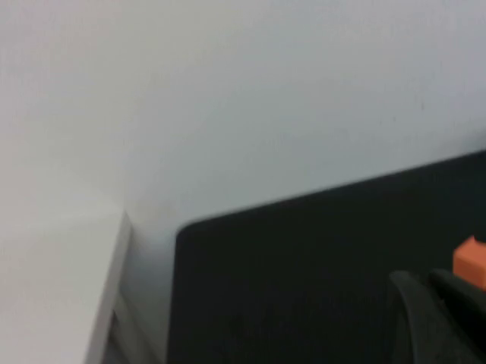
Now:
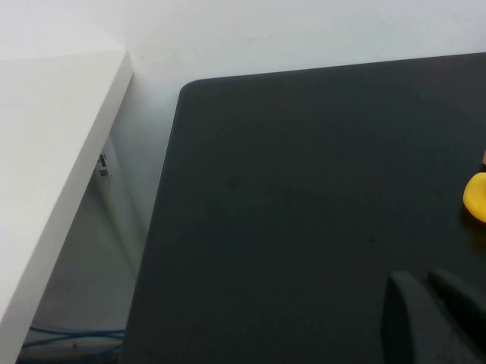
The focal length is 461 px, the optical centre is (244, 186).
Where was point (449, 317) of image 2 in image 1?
on the gripper
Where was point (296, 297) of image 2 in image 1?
out of view
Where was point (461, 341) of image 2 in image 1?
on the gripper
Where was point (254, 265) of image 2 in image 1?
out of view
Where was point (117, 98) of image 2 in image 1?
[121, 256]
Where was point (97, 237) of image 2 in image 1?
out of view
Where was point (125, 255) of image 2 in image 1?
out of view
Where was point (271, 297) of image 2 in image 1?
out of view
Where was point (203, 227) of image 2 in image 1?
out of view
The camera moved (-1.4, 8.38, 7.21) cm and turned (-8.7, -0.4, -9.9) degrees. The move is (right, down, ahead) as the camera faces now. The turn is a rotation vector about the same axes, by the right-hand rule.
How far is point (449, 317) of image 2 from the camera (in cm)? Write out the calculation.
Same point in image 1: it moves with the camera, so can't triangulate
Estimated depth ≈ 9.1 cm
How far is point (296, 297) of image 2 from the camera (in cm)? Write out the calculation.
Same point in image 1: out of view, so can't triangulate
Estimated depth ≈ 36.4 cm
